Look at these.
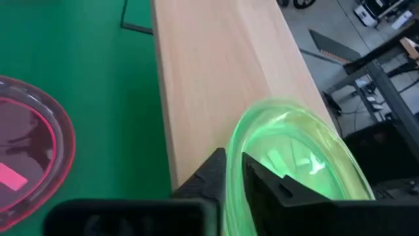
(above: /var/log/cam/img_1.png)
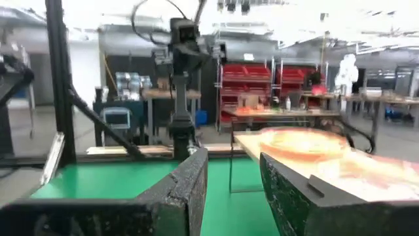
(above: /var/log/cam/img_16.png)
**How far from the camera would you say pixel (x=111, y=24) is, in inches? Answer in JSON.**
{"estimate_in": 173.7}

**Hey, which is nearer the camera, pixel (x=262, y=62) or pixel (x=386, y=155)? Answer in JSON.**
{"estimate": "pixel (x=386, y=155)"}

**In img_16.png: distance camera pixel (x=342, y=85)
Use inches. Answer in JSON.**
{"estimate_in": 122.9}

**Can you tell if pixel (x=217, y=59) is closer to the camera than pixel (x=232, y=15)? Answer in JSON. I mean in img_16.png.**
{"estimate": true}

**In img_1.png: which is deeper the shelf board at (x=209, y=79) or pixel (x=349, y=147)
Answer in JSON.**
{"estimate": "pixel (x=349, y=147)"}

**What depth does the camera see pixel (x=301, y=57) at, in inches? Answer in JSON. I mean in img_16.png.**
{"estimate_in": 190.2}

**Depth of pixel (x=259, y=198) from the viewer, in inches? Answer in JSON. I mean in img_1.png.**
{"estimate_in": 3.0}

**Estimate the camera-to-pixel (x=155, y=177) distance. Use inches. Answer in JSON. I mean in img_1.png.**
{"estimate_in": 10.2}

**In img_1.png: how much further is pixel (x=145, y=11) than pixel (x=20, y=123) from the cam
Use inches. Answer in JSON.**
{"estimate_in": 6.4}

